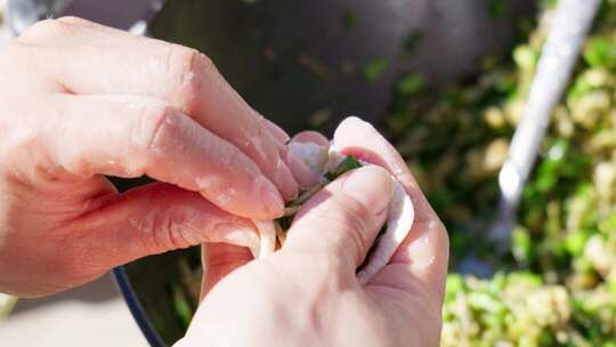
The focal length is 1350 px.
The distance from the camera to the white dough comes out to 44.9 cm.
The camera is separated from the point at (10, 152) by 41.1 cm.
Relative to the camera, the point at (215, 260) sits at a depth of 45.4 cm.
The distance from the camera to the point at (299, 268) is 40.2 cm.
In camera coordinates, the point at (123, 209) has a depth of 43.8 cm.
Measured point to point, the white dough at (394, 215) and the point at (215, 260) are 6.2 cm apart.
